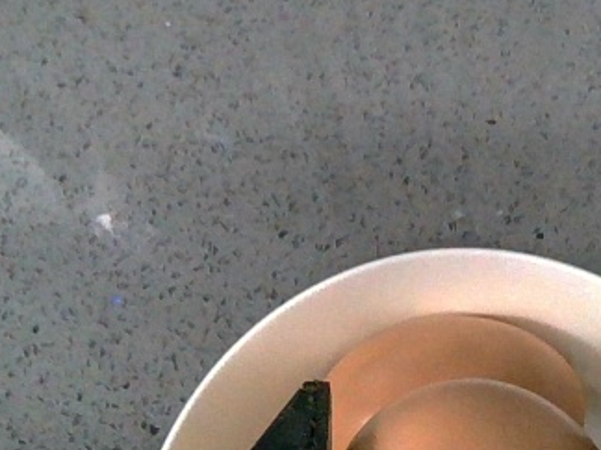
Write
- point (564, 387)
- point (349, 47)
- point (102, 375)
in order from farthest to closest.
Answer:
point (349, 47) > point (102, 375) > point (564, 387)

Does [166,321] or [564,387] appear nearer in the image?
[564,387]

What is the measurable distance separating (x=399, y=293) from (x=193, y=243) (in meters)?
0.09

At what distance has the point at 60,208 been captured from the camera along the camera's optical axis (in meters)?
0.24

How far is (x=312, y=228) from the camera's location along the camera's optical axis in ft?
0.71

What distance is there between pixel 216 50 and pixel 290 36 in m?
0.03

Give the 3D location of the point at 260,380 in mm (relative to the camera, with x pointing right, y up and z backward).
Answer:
(-8, -31, -150)

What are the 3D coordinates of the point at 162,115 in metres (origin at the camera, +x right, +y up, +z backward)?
(-0.044, 0.036, -0.249)

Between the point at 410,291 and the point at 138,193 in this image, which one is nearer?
the point at 410,291

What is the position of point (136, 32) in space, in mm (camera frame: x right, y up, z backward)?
(-57, 68, -273)

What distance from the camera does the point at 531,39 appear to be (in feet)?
0.78

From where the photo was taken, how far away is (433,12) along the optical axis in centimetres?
25.2

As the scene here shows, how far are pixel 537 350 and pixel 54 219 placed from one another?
155 millimetres

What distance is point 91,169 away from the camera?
0.24m

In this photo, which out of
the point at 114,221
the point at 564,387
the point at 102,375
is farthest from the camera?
the point at 114,221

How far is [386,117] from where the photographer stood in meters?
0.23

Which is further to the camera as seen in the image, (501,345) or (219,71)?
(219,71)

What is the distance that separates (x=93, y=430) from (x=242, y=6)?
0.15 meters

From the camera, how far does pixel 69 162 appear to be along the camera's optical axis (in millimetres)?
246

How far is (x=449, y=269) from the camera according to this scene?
0.15 meters

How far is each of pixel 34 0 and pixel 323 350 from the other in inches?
8.08

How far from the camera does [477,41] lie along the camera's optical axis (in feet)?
0.79

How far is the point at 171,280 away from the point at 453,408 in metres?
0.14
